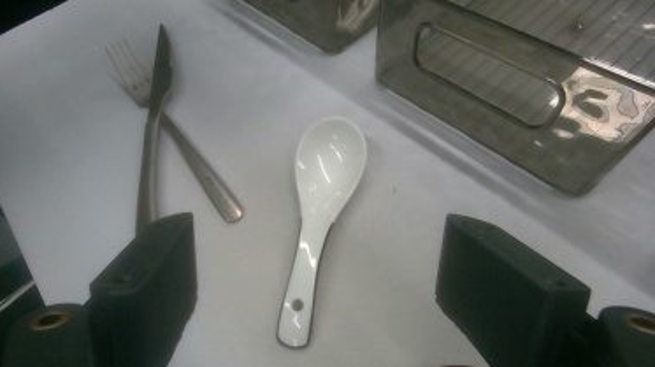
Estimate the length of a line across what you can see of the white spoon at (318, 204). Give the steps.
Physical span ~ 13.4 cm
Opposite edges: (284, 343), (340, 118)
Apparent span = sqrt((340 - 284)**2 + (343 - 118)**2) = 232 px
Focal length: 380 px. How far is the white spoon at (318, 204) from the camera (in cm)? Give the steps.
Distance from the camera = focal length * physical span / apparent span = 380 * 13.4 / 232 = 21.9 cm
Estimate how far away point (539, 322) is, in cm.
6.8
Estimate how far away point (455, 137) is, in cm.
24.0
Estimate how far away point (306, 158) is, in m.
0.234
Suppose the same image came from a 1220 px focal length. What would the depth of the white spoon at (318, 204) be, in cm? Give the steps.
Distance from the camera = focal length * physical span / apparent span = 1220 * 13.4 / 232 = 70.5 cm
